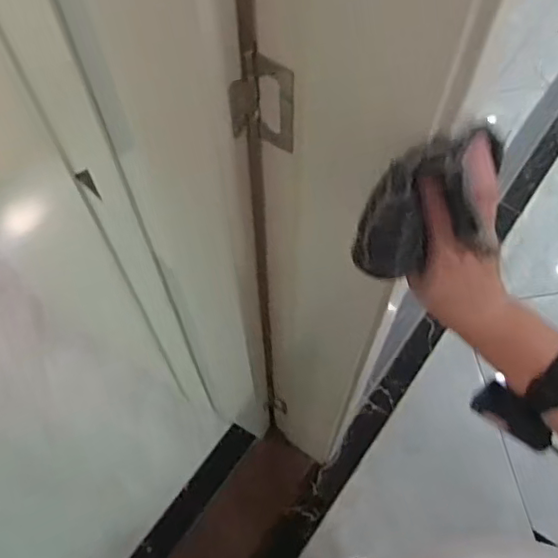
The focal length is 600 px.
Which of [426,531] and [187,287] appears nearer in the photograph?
[187,287]

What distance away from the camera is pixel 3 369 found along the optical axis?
159.2 cm

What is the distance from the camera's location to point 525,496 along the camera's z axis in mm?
1441

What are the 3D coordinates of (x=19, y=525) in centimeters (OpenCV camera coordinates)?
(-63.4, 60.3, 145.7)

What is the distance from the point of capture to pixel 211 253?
71.8 centimetres

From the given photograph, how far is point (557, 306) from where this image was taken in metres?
1.789

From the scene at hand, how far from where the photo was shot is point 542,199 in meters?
1.902

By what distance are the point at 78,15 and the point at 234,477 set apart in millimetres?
1224

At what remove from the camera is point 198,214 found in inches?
25.83

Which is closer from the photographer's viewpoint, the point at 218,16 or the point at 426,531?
the point at 218,16

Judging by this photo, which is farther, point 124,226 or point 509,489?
point 509,489

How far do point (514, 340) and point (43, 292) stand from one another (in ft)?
4.496

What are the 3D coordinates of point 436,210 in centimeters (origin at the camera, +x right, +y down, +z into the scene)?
(12.0, -5.2, 45.3)

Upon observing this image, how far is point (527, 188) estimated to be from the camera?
1926 millimetres

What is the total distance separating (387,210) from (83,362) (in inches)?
52.84

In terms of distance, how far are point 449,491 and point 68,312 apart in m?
1.077

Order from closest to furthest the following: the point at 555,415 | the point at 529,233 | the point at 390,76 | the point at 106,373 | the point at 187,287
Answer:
the point at 390,76 → the point at 555,415 → the point at 187,287 → the point at 106,373 → the point at 529,233

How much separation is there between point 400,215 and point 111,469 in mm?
1316

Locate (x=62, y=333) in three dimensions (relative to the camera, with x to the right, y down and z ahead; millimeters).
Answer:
(-578, 146, 1593)

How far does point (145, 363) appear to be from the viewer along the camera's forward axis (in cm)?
157.4

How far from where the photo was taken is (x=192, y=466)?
1501 millimetres

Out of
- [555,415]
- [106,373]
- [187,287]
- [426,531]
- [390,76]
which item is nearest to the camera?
[390,76]

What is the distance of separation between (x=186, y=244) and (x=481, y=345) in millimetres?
387
